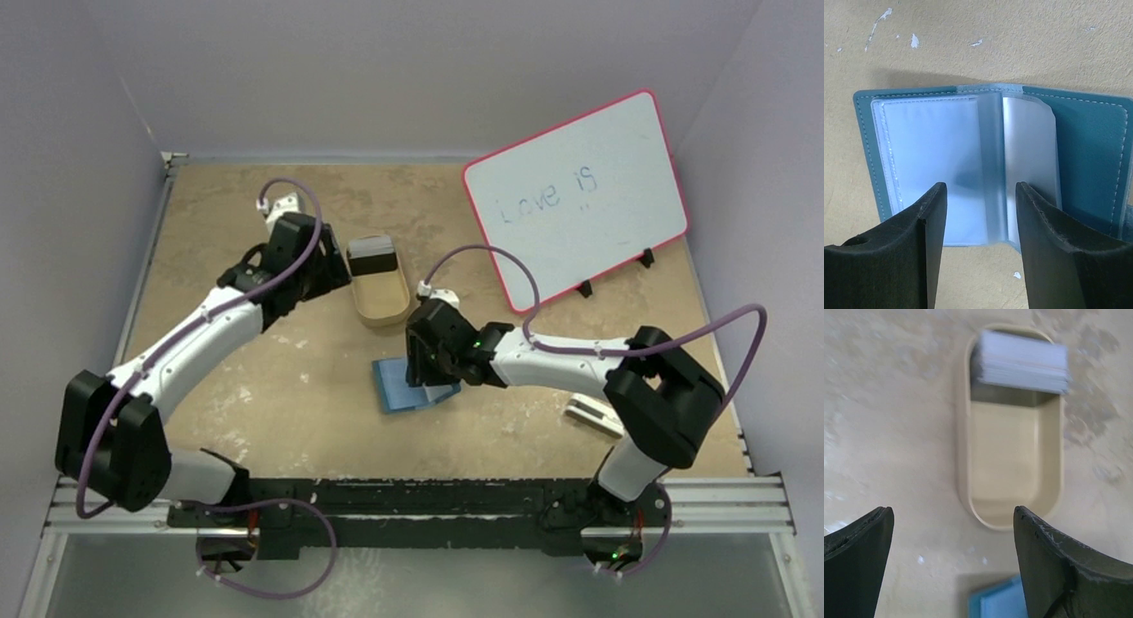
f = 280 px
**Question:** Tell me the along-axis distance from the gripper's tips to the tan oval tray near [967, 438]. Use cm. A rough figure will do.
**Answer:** 11 cm.

